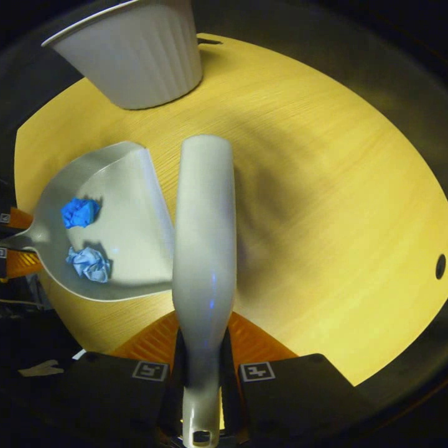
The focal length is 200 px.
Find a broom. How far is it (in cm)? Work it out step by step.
Location: (205, 236)
Endpoints: (172, 290), (234, 292)
Size in the image = √((234 - 172)² + (292 - 290)²) = 62 px
Actual size ≈ 3.0 cm
Depth = focal length × actual size / size in the image = 200 × 3.0 / 62 = 9.7 cm
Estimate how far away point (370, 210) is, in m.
0.152
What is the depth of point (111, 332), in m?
0.198
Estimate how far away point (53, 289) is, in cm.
22.1
